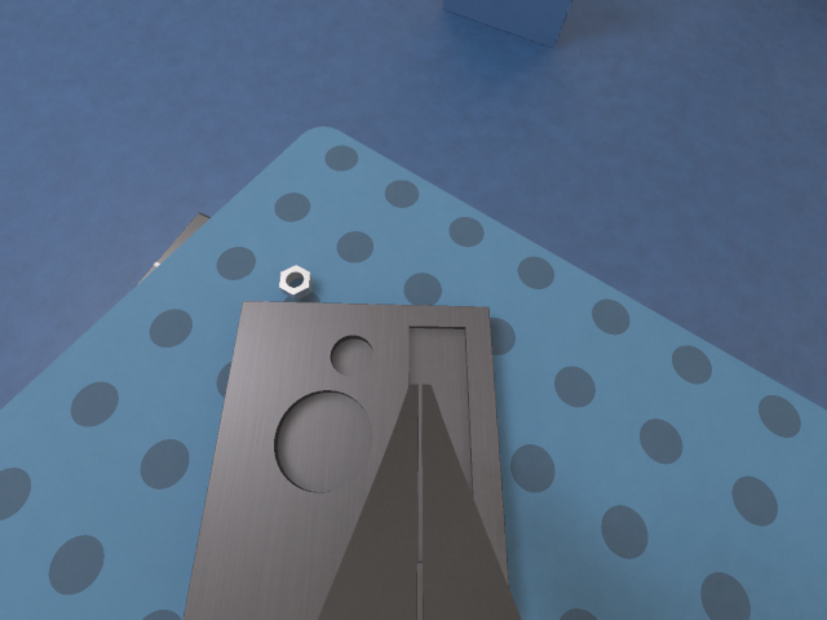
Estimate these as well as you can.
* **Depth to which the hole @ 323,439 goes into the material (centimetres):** 0.6
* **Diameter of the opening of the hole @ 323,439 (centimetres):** 4.6
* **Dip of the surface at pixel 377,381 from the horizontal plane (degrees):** 0
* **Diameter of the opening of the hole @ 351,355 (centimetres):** 2.2
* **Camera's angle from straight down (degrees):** 22
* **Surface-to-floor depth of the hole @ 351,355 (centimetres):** 0.6
